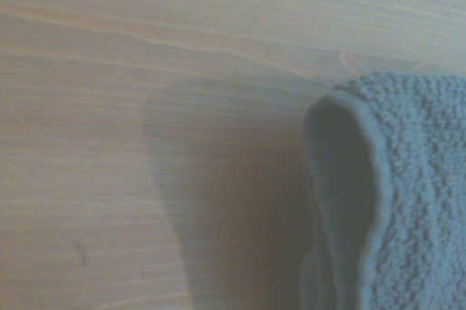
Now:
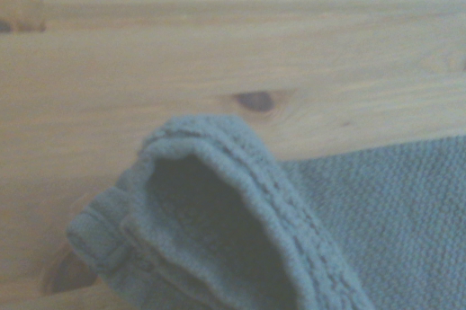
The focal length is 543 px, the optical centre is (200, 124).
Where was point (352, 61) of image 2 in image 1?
out of view
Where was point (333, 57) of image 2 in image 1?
out of view
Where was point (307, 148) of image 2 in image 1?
out of view
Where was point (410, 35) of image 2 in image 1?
out of view
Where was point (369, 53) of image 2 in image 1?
out of view
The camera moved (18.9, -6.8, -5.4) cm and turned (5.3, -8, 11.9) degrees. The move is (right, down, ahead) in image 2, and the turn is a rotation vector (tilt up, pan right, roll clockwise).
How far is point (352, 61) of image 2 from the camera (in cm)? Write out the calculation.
In image 1: out of view, so can't triangulate
Depth by eye ~ 37.1 cm
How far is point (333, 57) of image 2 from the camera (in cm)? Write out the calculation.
In image 1: out of view, so can't triangulate
Depth by eye ~ 36.7 cm
